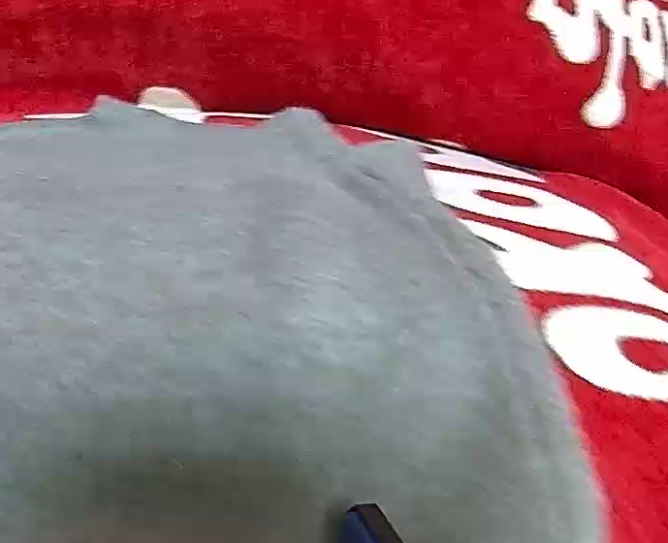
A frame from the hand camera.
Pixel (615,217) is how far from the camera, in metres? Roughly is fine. The camera is 0.38 metres from pixel (615,217).
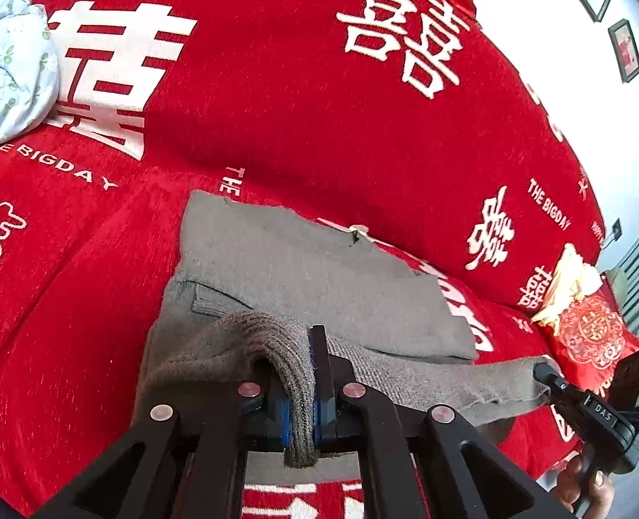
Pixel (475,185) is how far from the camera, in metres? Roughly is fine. The camera is 0.52 metres from pixel (475,185).
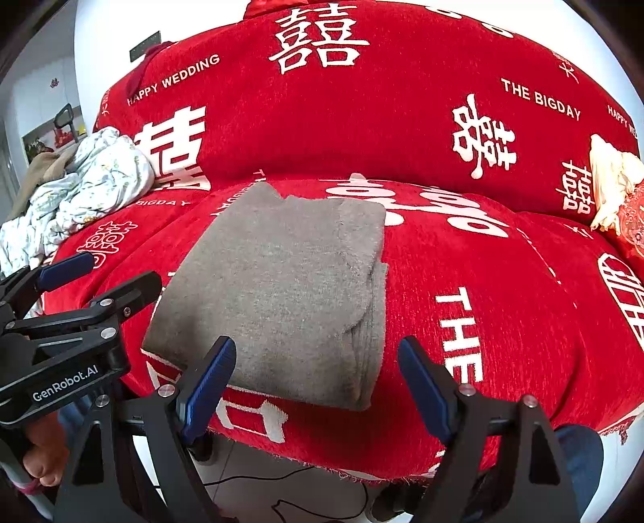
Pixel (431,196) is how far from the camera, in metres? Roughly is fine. The camera is 0.47 metres from pixel (431,196).
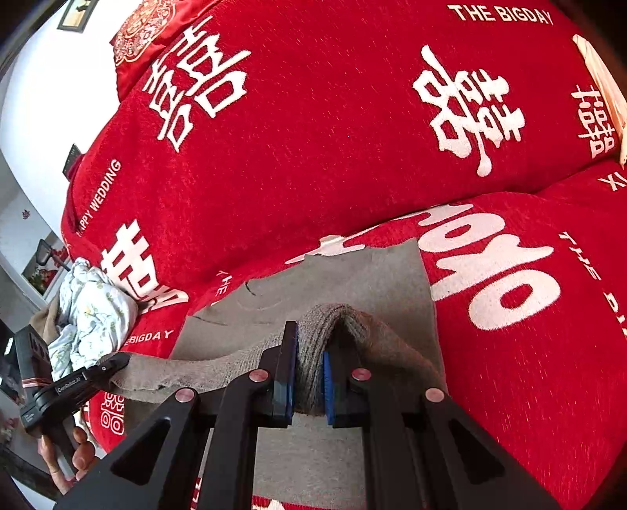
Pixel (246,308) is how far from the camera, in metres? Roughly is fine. The camera is 0.38 metres from pixel (246,308).
